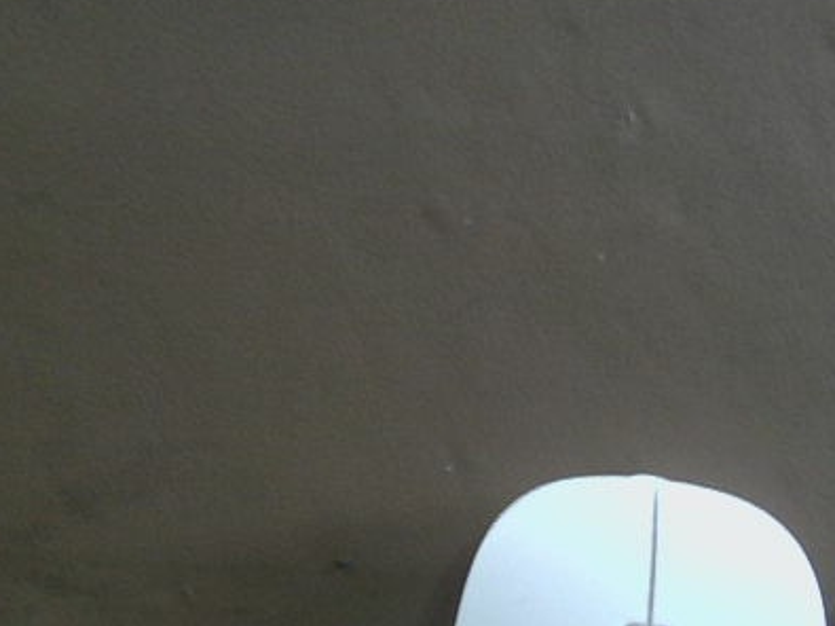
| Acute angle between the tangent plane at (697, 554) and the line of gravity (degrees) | 62 |
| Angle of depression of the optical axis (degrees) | 85 |
